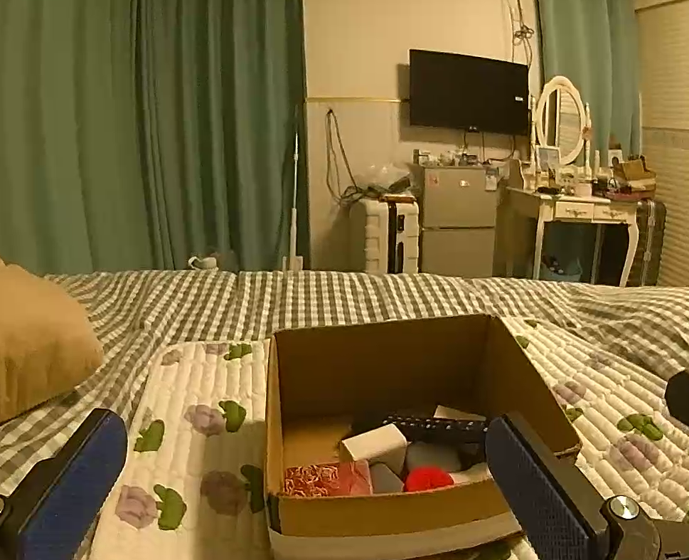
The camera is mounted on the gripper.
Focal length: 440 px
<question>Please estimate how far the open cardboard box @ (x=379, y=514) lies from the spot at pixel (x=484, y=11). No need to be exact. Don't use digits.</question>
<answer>two thousand seven hundred twenty-two millimetres</answer>
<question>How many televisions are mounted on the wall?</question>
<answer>One television</answer>
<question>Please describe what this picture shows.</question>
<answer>The picture shows an open cardboard box holding several small items on a bed with checked and floral coverings, with gripper jaws on either side and a bedroom with green curtains, a small refrigerator and a dressing table in the background.</answer>
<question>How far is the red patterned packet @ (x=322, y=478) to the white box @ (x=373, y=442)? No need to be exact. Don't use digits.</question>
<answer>fifty-six millimetres</answer>
